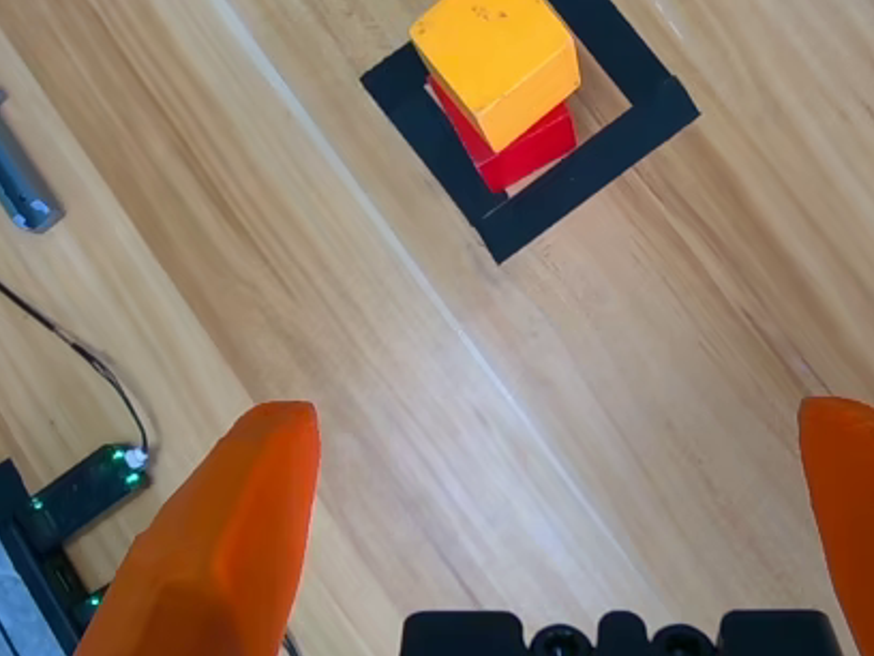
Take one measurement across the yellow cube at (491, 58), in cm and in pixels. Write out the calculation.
Real span: about 4.1 cm
Edges: (451, 91), (551, 10)
Span in pixels = sqrt((551 - 451)^2 + (91 - 10)^2) = 129 px
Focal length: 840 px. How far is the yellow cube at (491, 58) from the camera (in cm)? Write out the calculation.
Distance from the camera = focal length * real span / span in pixels = 840 * 4.1 / 129 = 26.7 cm
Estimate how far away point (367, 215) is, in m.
0.355
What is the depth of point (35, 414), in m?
0.371
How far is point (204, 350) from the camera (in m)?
0.362
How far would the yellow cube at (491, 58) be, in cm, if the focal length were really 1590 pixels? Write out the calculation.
Distance from the camera = focal length * real span / span in pixels = 1590 * 4.1 / 129 = 50.5 cm
